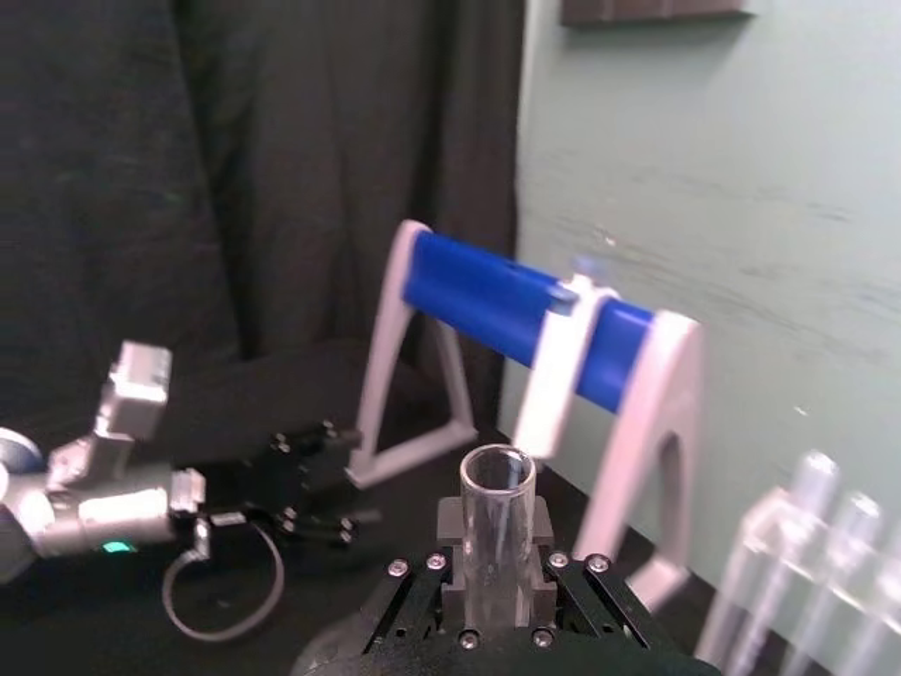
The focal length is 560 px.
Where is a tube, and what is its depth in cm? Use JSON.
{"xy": [496, 472], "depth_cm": 14.1}
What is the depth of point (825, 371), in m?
0.65
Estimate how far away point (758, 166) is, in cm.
65.5
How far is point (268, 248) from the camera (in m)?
0.83
